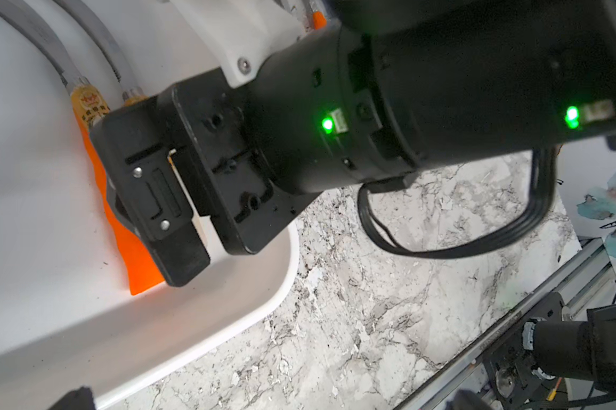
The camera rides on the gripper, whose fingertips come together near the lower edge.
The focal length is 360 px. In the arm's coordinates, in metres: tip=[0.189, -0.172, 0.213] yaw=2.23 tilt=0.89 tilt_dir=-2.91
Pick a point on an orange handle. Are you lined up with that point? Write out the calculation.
Orange handle: at (89, 106)
Going straight down, the gripper lands at: (137, 353)
Offset right in the image ≈ -0.056 m
Offset up in the image ≈ 0.158 m
Image right, in the arm's axes = (cos(yaw), sin(yaw)) = (cos(2.23), sin(2.23)) = (-0.612, 0.790)
Image up, in the arm's axes = (-sin(yaw), cos(yaw)) = (-0.790, -0.612)
Move = offset right × image right + offset up × image up = -0.056 × (-0.612, 0.790) + 0.158 × (-0.790, -0.612) = (-0.091, -0.141) m
New position = tip + move = (0.189, -0.172) + (-0.091, -0.141) = (0.098, -0.313) m
Distance to move = √((-0.091)² + (-0.141)²) = 0.168 m
Lined up (within 0.02 m)? 0.168 ≥ 0.02, so no
